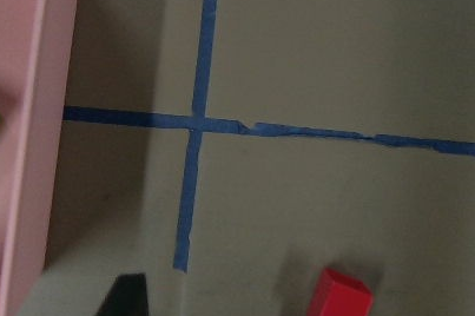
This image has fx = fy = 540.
**Question:** What does the arm have to do, in the gripper's frame, to bring its fingertips to the red block at 341,304? Answer in centimeters.
**Answer:** Right 3.4 centimetres, down 10.7 centimetres, forward 19.7 centimetres

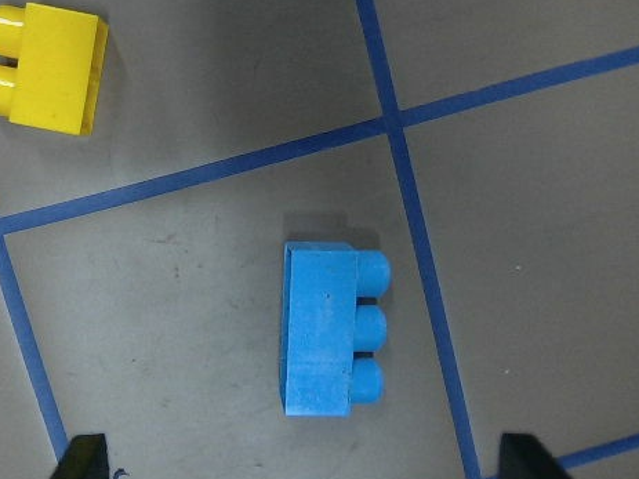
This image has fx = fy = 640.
**Question:** What does the arm have to do, in the gripper's frame, to bring its fingertips to the yellow block at 55,43? Answer in centimeters.
**Answer:** Left 11.2 centimetres, up 12.5 centimetres, forward 16.9 centimetres

